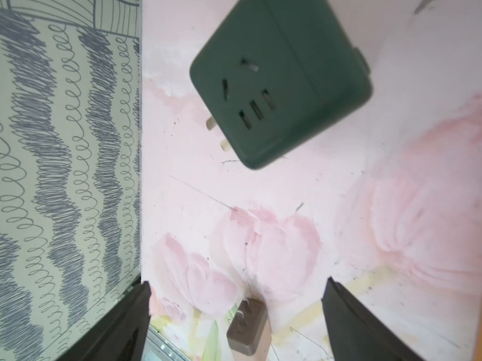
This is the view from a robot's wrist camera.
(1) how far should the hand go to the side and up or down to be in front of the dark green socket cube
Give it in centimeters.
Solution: right 1, then up 9
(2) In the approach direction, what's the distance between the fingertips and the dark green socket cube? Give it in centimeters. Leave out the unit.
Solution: 2
